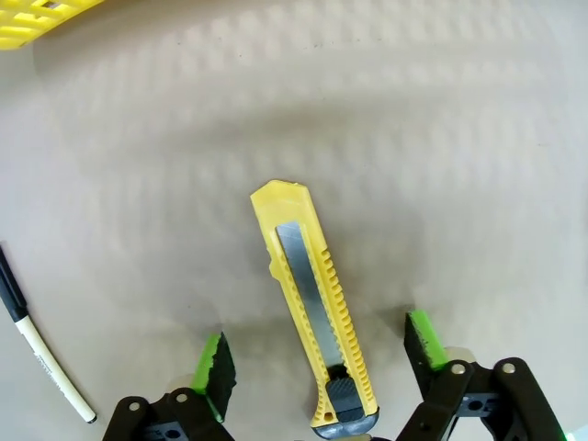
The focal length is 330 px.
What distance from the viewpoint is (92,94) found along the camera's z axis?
0.125 meters

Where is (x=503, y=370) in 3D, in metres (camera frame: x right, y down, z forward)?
(0.066, 0.046, 0.082)

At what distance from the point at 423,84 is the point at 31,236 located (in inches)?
8.25

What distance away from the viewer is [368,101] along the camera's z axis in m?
0.122

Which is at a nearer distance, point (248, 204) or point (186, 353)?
point (248, 204)

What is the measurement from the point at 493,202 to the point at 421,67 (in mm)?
67

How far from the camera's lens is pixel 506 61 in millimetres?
113

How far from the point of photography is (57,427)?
192 millimetres

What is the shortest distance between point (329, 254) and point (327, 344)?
42mm

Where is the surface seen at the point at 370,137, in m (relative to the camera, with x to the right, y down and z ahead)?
(0.031, -0.034, 0.126)

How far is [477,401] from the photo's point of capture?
8.3 centimetres

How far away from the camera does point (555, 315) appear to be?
5.65 inches

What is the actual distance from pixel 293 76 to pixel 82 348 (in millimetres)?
188

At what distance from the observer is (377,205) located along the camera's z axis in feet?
0.436

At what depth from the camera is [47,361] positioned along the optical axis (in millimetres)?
163

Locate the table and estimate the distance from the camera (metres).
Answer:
[432, 138], 0.124 metres

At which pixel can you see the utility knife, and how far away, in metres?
(303, 277), 0.133 metres
